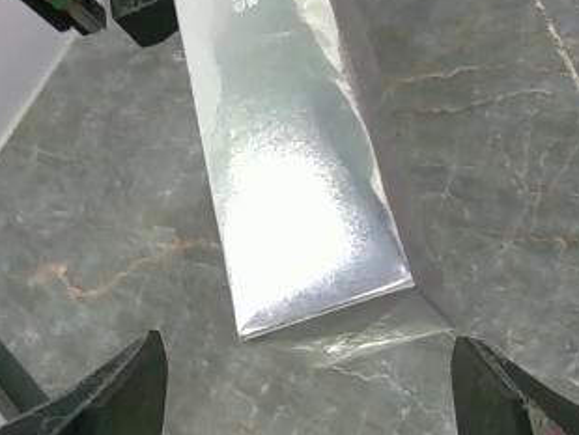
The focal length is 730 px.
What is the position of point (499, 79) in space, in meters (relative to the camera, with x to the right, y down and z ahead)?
(0.105, -0.069, 0.366)

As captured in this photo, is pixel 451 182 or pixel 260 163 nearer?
pixel 260 163

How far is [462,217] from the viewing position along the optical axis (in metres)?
0.34

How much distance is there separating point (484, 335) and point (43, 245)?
0.32 m

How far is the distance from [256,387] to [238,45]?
0.24 metres

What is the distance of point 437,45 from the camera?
395 millimetres

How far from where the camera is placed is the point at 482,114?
0.36 m

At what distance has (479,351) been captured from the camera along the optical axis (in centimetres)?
13.0

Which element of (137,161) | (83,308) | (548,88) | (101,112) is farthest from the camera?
(101,112)

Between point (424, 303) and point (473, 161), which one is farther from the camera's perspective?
point (473, 161)

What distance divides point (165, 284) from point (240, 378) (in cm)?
8.5

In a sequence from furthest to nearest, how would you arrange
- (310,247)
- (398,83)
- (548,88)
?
(398,83), (548,88), (310,247)

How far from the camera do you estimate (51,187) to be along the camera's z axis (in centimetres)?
53.0

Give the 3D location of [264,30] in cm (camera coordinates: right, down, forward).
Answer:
(-0.5, -4.1, 16.5)

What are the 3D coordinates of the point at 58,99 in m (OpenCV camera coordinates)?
(-0.176, -0.089, 0.569)

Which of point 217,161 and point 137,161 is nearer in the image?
point 217,161

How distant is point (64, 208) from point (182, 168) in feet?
0.34

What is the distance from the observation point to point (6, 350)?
1.587ft

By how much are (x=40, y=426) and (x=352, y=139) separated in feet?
0.27

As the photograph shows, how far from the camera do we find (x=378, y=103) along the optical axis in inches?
6.43

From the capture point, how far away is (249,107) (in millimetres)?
159

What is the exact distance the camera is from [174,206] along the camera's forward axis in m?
0.45

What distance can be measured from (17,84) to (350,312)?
527 millimetres
